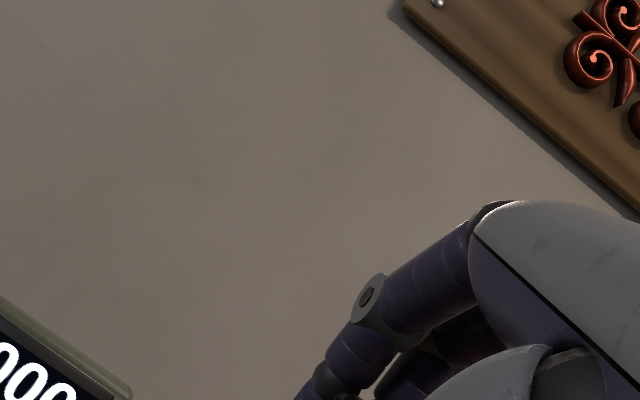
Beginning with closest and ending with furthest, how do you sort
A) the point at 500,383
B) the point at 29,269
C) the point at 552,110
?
the point at 500,383 → the point at 29,269 → the point at 552,110

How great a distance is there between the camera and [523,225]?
11.1 cm

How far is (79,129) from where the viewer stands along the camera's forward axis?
0.501 meters

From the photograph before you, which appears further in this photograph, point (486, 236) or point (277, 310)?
point (277, 310)

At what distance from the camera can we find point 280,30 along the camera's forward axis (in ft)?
1.839

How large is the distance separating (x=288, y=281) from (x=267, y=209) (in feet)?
0.218

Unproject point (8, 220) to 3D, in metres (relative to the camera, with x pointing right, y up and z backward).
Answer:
(-0.248, -0.016, -0.476)

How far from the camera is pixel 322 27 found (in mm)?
572

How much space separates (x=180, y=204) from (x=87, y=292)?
0.103m

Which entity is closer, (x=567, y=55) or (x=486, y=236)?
(x=486, y=236)

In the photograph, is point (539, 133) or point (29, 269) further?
point (539, 133)

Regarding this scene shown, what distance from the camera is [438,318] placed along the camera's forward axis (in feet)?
0.510

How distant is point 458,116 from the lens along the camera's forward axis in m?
0.596

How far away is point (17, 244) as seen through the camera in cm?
47.5

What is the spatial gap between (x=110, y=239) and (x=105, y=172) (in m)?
0.057

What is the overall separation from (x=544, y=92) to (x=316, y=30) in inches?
9.47

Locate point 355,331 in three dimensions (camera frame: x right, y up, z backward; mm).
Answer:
(10, -38, -173)

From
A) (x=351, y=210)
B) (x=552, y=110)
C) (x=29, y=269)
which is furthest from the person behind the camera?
(x=552, y=110)

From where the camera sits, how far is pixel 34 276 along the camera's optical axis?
0.475 metres

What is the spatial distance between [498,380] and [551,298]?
0.017 meters

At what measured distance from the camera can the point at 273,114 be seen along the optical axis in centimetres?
54.7

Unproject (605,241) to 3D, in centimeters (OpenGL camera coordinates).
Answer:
(4.4, -0.6, -9.2)
